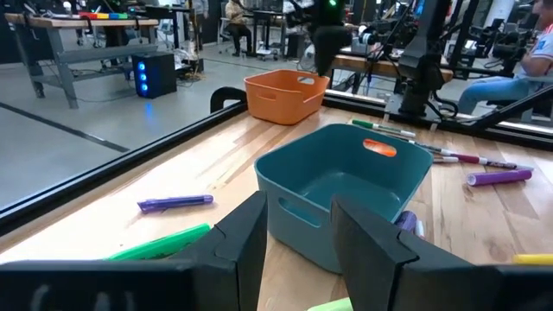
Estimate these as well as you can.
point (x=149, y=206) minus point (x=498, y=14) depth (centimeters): -230.8
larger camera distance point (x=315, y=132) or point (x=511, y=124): point (x=511, y=124)
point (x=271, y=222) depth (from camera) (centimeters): 29.3
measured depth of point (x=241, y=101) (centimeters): 68.5
